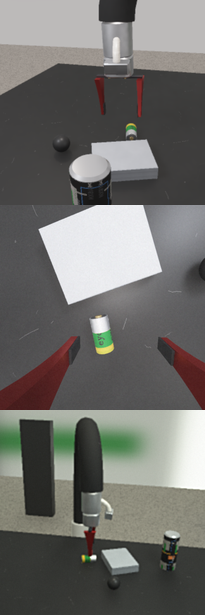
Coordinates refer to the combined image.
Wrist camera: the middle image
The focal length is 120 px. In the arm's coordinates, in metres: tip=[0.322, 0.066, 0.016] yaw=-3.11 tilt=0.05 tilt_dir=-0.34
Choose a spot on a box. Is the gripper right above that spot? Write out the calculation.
Box: pixel (101, 248)
Where the gripper would land: (118, 324)
Gap right in the picture ≈ -0.023 m
Gap up in the picture ≈ 0.101 m
Picture right, in the arm's axes = (cos(yaw), sin(yaw)) = (cos(-3.11), sin(-3.11)) = (-1.000, -0.032)
Picture up, in the arm's axes = (-sin(yaw), cos(yaw)) = (0.032, -1.000)
Move = gap right × picture right + gap up × picture up = -0.023 × (-1.000, -0.032) + 0.101 × (0.032, -1.000) = (0.026, -0.100) m
New position = tip + move = (0.322, 0.066) + (0.026, -0.100) = (0.348, -0.034) m
Length of the move = √(0.026² + (-0.100)²) = 0.103 m
Lined up (within 0.02 m)? 0.103 ≥ 0.02, so no
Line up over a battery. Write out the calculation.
Battery: pixel (102, 334)
Where the gripper would land: (118, 324)
Gap right in the picture ≈ -0.021 m
Gap up in the picture ≈ -0.006 m
Picture right, in the arm's axes = (cos(yaw), sin(yaw)) = (cos(-3.11), sin(-3.11)) = (-1.000, -0.032)
Picture up, in the arm's axes = (-sin(yaw), cos(yaw)) = (0.032, -1.000)
Move = gap right × picture right + gap up × picture up = -0.021 × (-1.000, -0.032) + (-0.006) × (0.032, -1.000) = (0.021, 0.007) m
New position = tip + move = (0.322, 0.066) + (0.021, 0.007) = (0.343, 0.073) m
Length of the move = √(0.021² + 0.007²) = 0.022 m
Lined up before the move (within 0.02 m)? 0.022 ≥ 0.02, so no
